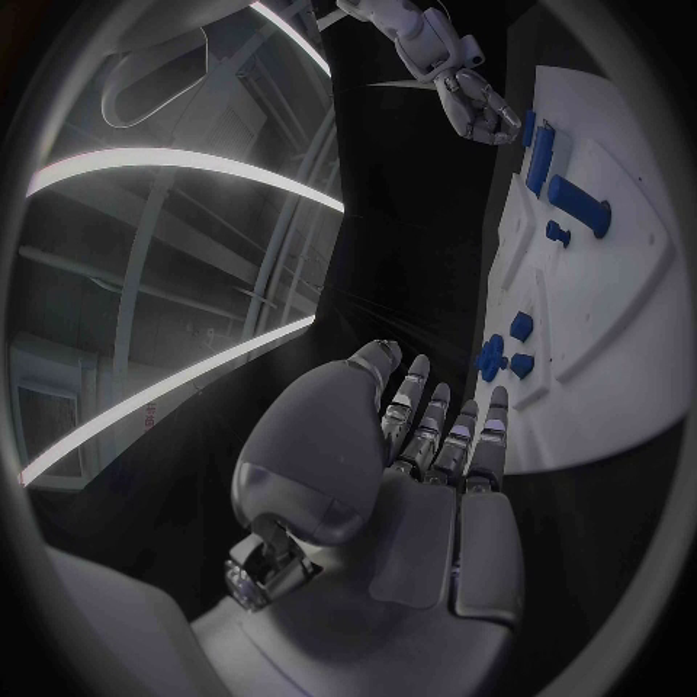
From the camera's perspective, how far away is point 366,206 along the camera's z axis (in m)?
1.444

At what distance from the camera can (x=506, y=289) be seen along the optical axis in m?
0.225

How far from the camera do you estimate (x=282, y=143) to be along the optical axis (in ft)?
6.834

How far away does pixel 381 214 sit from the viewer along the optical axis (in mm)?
1402

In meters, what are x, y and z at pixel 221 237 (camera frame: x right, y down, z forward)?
(-1.558, -1.086, 1.914)

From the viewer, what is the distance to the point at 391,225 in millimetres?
1371

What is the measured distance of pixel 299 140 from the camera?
216.6 centimetres

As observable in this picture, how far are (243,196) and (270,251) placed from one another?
2.533 ft

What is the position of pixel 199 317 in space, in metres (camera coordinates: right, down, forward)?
(-1.875, -0.325, 1.996)

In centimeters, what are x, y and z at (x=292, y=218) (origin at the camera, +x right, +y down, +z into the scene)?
(-72.1, -130.2, 216.1)

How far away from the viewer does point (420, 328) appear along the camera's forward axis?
44.94 inches

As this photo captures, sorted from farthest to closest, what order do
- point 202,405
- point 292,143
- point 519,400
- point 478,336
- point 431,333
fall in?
1. point 292,143
2. point 431,333
3. point 202,405
4. point 478,336
5. point 519,400

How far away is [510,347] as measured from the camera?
17.9cm

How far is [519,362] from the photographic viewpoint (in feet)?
0.407

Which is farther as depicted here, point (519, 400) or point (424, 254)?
point (424, 254)

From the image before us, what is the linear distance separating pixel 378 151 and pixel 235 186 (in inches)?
72.89

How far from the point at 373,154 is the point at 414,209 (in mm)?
424

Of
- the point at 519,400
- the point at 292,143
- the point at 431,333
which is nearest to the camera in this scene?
the point at 519,400

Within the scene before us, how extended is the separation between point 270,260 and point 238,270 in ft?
1.269

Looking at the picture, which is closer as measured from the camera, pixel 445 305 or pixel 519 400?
pixel 519 400

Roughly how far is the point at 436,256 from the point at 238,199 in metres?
2.328

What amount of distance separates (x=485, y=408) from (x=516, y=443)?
0.355 ft

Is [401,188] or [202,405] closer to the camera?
[202,405]
